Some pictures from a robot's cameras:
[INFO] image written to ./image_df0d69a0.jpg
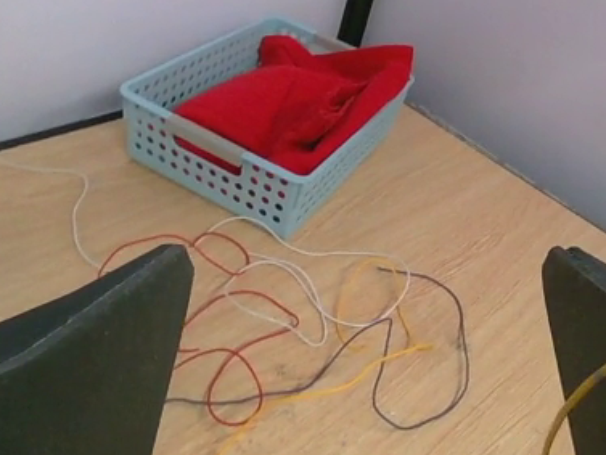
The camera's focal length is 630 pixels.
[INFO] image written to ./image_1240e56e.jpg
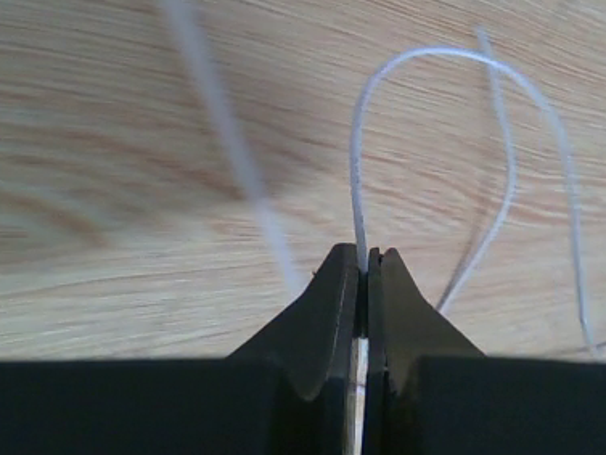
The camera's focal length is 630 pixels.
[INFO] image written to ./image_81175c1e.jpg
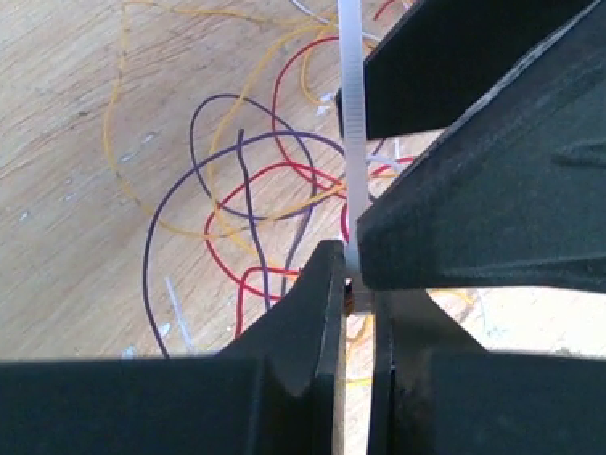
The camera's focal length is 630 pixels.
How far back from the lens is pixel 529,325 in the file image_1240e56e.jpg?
That's 24.0 cm.
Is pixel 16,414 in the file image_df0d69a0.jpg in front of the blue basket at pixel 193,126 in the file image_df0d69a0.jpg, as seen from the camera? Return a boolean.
true
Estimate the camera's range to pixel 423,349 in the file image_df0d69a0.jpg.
53.9 cm, roughly.
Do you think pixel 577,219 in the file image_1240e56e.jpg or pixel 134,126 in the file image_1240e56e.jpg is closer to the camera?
pixel 134,126 in the file image_1240e56e.jpg
